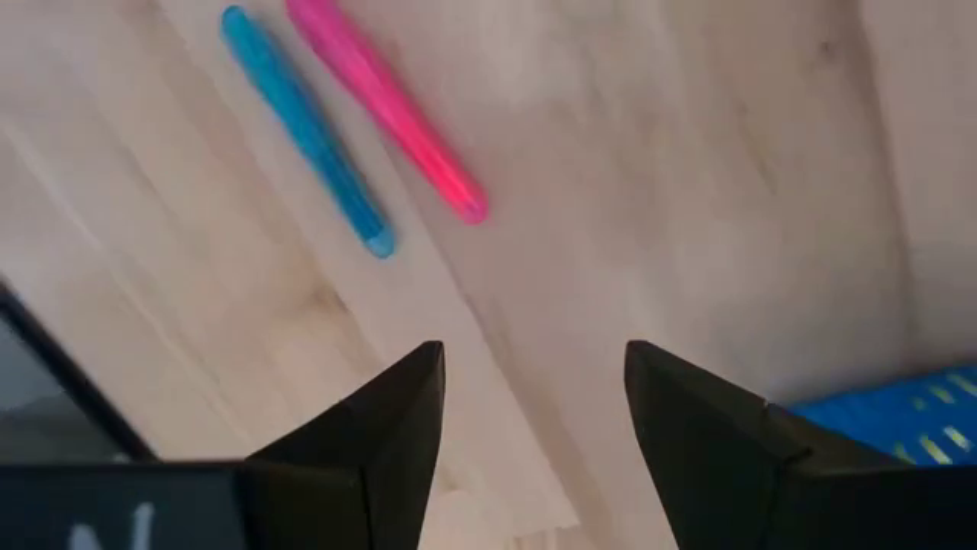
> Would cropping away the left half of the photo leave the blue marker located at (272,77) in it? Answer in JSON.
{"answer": "no"}
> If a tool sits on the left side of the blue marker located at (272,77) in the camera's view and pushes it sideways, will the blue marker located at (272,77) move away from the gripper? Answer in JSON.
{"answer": "no"}
